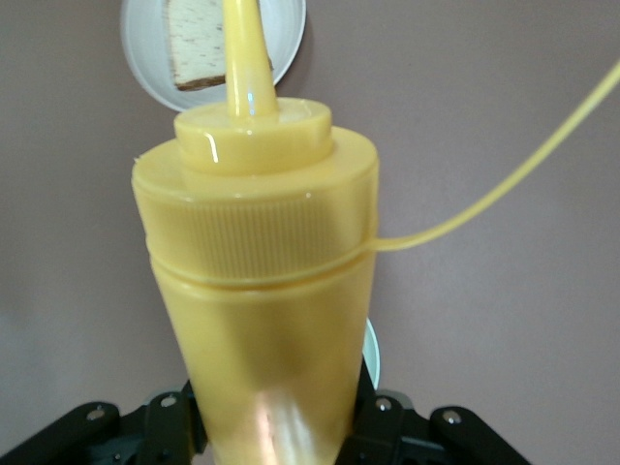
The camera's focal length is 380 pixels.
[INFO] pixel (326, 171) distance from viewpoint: 8.5 cm
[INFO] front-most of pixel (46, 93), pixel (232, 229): pixel (232, 229)
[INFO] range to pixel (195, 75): 39.0 cm
